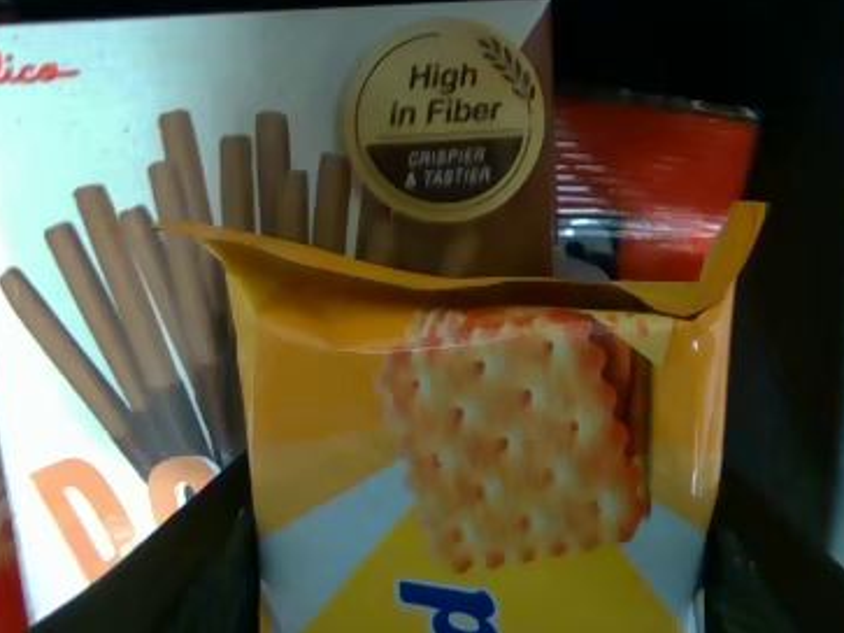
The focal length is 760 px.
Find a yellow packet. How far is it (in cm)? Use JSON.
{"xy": [484, 413], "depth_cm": 7.2}
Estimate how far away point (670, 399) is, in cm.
7.3
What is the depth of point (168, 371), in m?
0.096
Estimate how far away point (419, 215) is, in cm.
9.2
